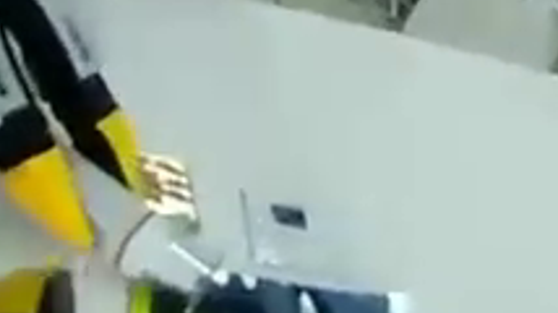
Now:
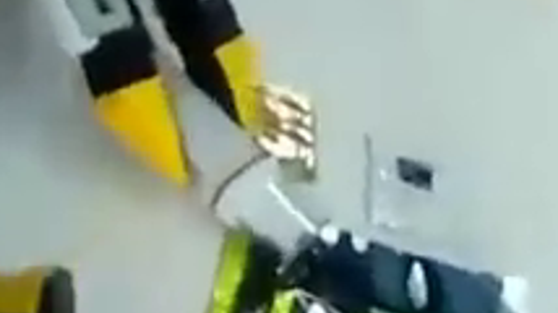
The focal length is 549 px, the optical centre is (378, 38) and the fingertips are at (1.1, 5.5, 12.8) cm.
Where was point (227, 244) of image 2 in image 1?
[132, 294]
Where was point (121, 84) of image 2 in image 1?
[24, 157]
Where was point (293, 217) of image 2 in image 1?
[190, 264]
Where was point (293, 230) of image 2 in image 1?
[191, 275]
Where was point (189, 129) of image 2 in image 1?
[87, 194]
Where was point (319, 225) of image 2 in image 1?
[212, 269]
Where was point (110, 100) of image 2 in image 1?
[16, 173]
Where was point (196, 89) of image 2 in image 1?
[86, 160]
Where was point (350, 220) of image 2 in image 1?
[237, 262]
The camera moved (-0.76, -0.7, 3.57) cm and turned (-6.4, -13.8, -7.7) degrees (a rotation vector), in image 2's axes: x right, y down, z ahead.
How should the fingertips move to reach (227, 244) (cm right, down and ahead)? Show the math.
In image 1: (132, 294)
Lens distortion: too large to triangulate
Depth by eye ≈ 21.2 cm
Right of the camera ≈ -6.3 cm
Down from the camera ≈ 8.6 cm
From the fingertips = (right, down, depth) - fingertips = (-6.3, 8.6, 21.2) - (1.1, 5.5, 12.8) = (-7.4, 3.1, 8.4) cm
Between the fingers? no
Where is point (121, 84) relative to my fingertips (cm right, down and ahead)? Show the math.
In image 1: (24, 157)
Lens distortion: too large to triangulate
Depth by eye ≈ 18.5 cm
Right of the camera ≈ -9.4 cm
Down from the camera ≈ 1.7 cm
From the fingertips = (right, down, depth) - fingertips = (-9.4, 1.7, 18.5) - (1.1, 5.5, 12.8) = (-10.5, -3.8, 5.7) cm
Between the fingers? no
